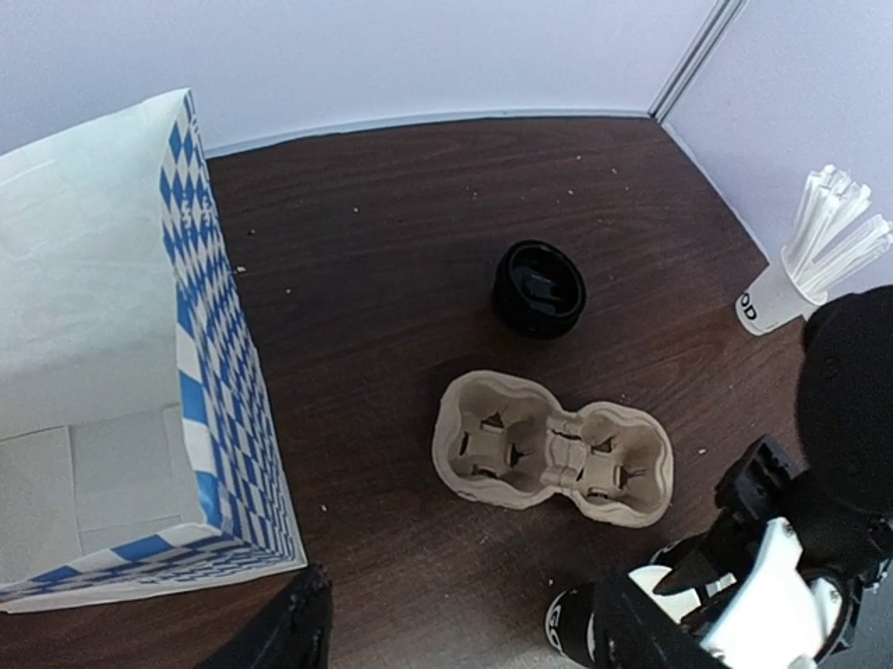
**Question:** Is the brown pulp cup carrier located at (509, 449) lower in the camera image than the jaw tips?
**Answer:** No.

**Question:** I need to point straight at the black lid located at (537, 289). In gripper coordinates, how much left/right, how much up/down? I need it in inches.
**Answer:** It's 2.8 in right and 1.8 in down in the gripper's frame.

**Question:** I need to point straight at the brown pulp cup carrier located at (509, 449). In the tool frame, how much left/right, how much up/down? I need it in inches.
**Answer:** You'd move 1.6 in right and 6.2 in down.

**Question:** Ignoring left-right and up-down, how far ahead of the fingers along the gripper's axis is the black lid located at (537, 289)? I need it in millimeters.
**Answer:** 366 mm or so.

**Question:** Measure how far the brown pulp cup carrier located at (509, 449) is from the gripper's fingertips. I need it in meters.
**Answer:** About 0.309 m.

